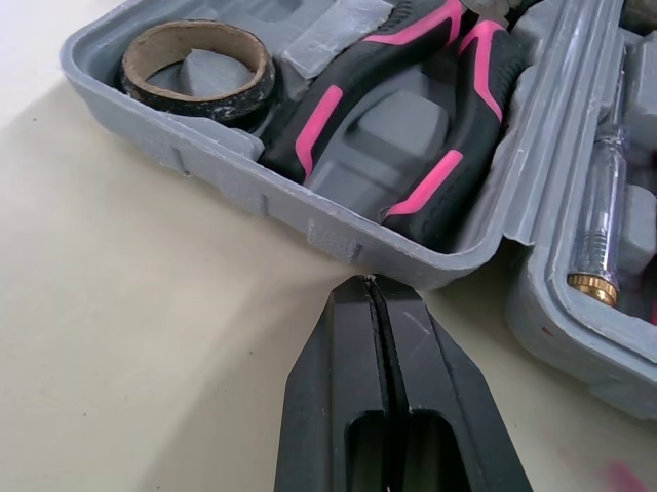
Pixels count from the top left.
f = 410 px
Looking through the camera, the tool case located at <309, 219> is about 4 inches away.
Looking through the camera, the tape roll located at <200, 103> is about 4 inches away.
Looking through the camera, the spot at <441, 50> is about 5 inches away.
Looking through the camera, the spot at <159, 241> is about 4 inches away.
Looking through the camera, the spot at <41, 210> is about 4 inches away.
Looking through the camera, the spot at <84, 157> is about 4 inches away.
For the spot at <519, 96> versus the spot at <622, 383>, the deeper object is the spot at <519, 96>.
